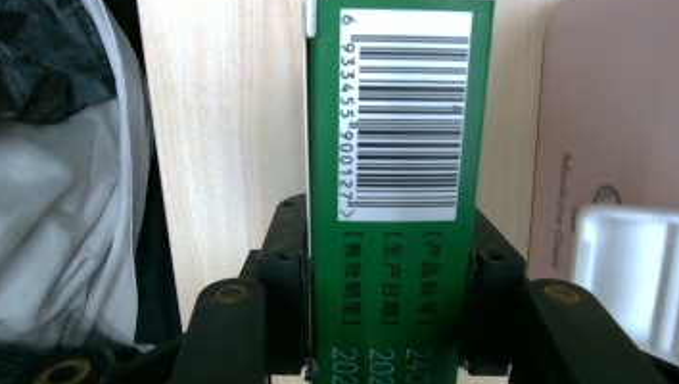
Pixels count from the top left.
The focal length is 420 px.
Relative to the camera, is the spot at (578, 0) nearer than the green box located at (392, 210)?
No.
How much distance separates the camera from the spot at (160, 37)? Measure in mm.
About 202 mm.
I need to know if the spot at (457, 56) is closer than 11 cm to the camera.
Yes.
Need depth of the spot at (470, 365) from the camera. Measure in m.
About 0.08 m.
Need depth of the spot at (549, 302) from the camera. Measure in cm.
About 7 cm.
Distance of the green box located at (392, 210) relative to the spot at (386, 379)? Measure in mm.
About 35 mm.
